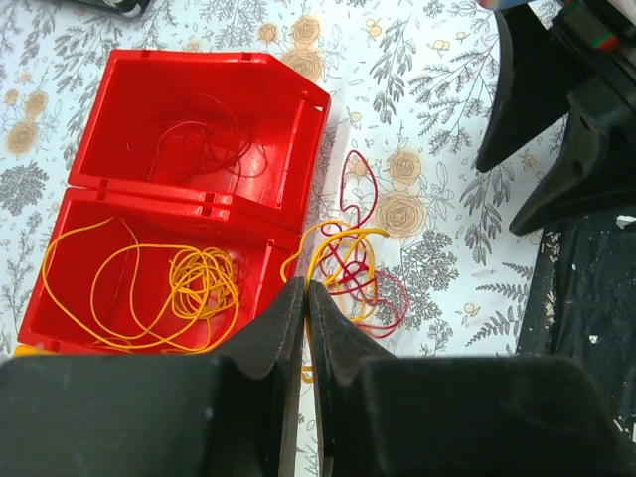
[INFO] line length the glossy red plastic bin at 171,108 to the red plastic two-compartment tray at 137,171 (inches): 2.7
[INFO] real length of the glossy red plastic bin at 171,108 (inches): 7.2
